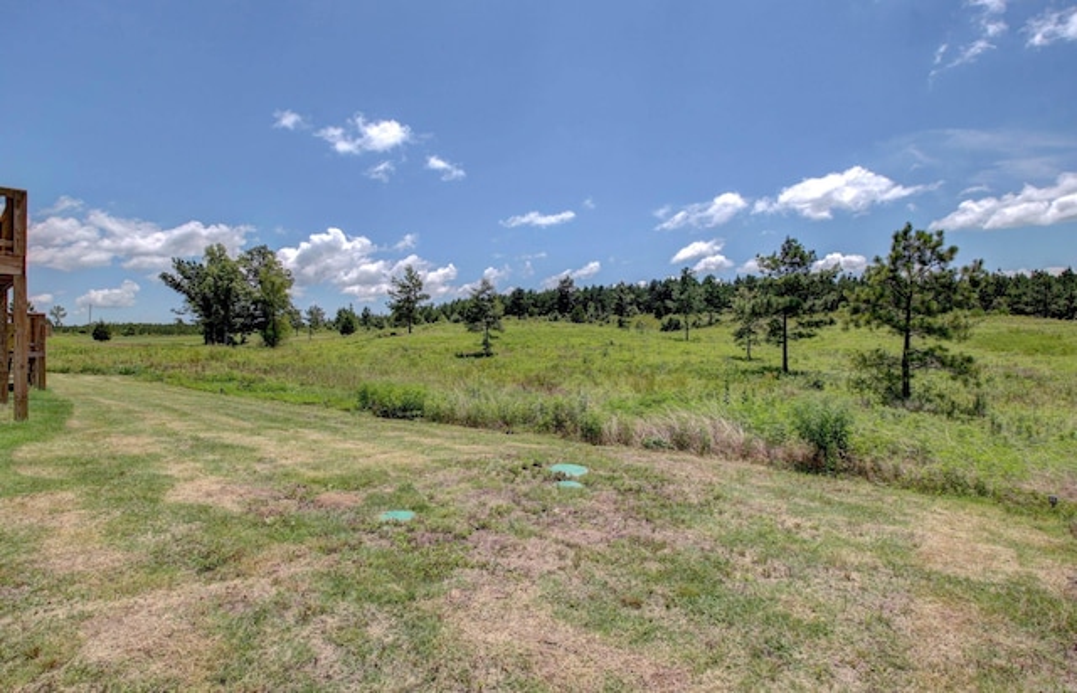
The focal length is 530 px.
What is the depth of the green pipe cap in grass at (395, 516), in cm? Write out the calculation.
Opposite edges: (379, 516), (415, 516)
Physical size ≈ 36.9 cm
Size in pixels = 415 − 379 = 36 px
Distance from the camera = focal length × physical size ÷ size in pixels = 530 × 36.9 ÷ 36 = 543.2 cm
